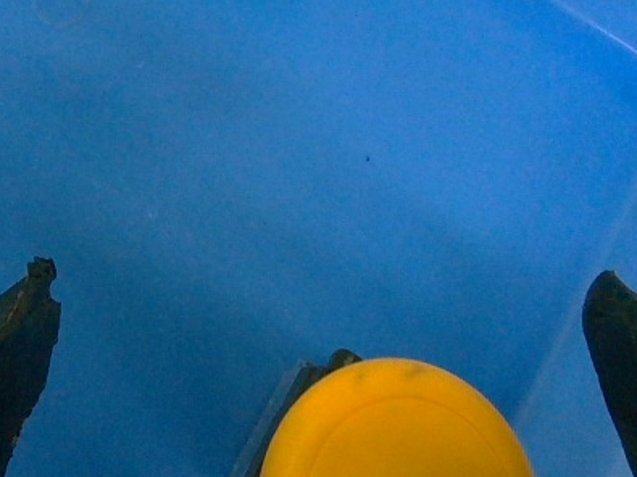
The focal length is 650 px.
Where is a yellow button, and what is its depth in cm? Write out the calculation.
Pixel: (397, 448)
Edges: (271, 440), (518, 440)
Size in the image = 518 - 271 = 247 px
True size ~ 3.3 cm
Distance from the camera = focal length * true size / size in the image = 650 * 3.3 / 247 = 8.7 cm
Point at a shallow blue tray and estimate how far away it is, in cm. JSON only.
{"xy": [141, 73], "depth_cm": 18.7}
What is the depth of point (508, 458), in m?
0.083
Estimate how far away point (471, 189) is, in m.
0.185
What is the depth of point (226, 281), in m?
0.166
